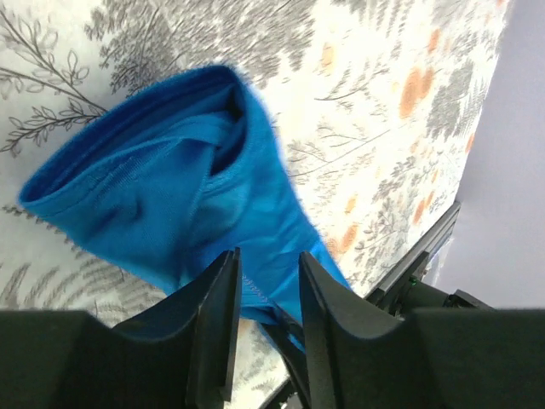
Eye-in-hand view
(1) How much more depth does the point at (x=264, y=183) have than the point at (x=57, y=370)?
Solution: 152 mm
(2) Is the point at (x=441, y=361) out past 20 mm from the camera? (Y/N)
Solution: Y
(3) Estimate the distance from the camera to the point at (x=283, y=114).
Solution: 198 mm
